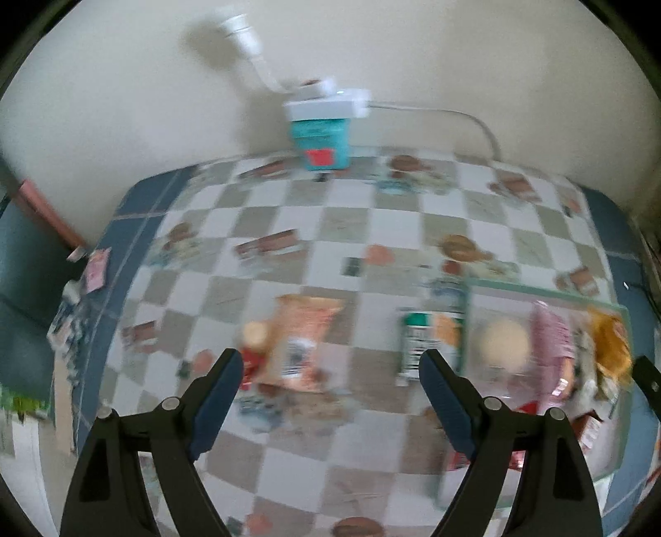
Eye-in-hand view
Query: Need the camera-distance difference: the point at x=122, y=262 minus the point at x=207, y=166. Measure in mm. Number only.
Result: -73
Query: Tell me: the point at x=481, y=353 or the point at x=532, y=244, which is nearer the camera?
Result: point at x=481, y=353
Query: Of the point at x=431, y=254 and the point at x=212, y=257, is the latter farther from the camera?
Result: yes
